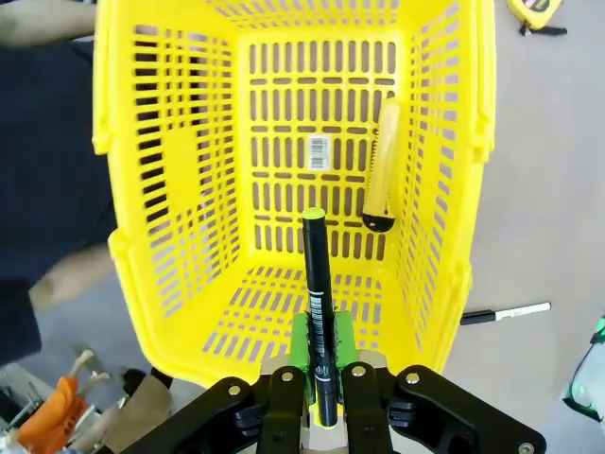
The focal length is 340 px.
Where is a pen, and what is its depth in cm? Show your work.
Position in the image: (317, 266)
Edge pixels: (309, 317), (334, 316)
Span in pixels = √((334 − 309)² + (317 − 316)²) = 25 px
True span ≈ 1.0 cm
Distance = focal length × true span ÷ span in pixels = 340 × 1.0 ÷ 25 = 13.6 cm
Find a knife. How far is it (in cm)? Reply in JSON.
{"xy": [383, 161], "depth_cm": 34.3}
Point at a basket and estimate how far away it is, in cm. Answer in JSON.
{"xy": [444, 142], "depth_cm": 20.9}
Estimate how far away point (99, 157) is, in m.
0.39
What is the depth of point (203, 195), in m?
0.34
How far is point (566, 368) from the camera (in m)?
0.40
